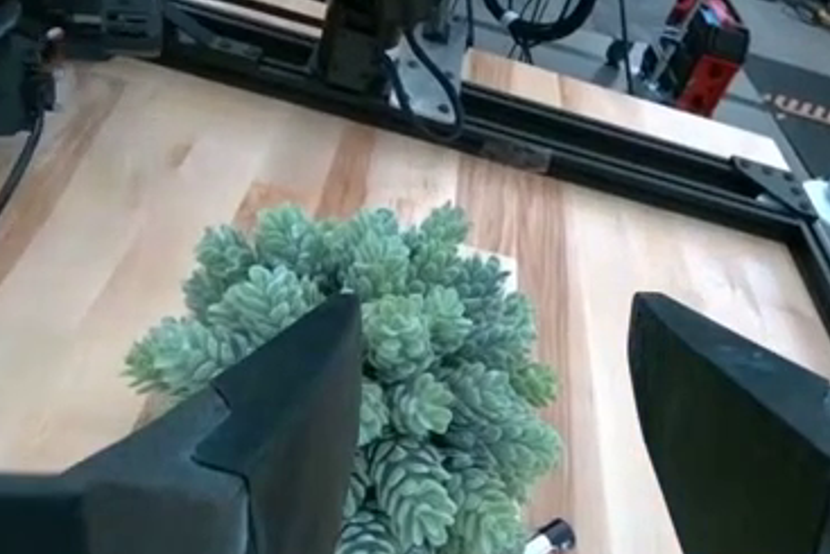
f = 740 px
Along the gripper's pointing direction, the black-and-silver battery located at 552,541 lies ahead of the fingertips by 146 mm.
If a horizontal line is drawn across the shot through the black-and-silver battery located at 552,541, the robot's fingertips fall above it.
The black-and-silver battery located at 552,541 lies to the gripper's right.
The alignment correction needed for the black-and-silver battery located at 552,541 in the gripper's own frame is 45 mm to the right and 189 mm down.
